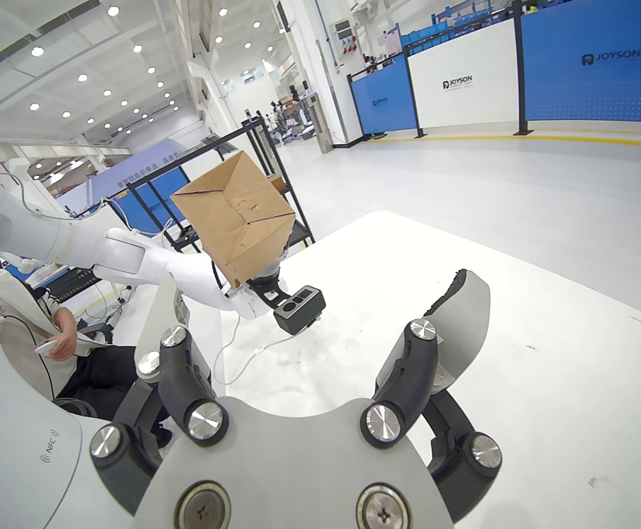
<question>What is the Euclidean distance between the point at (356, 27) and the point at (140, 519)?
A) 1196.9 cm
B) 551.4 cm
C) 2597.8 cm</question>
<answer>B</answer>
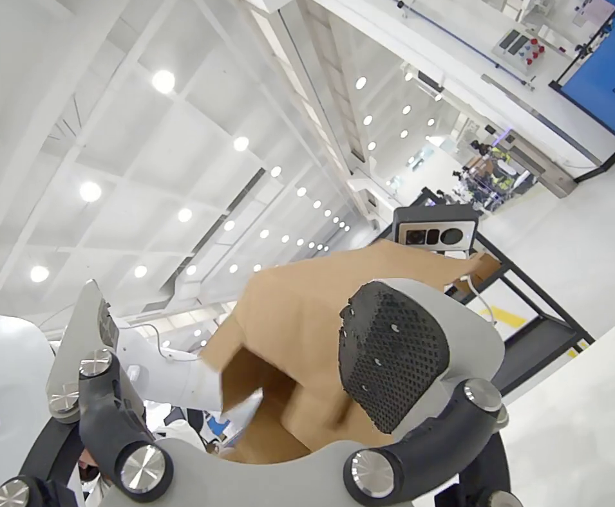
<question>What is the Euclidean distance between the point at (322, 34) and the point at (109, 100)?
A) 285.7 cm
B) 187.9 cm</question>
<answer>A</answer>
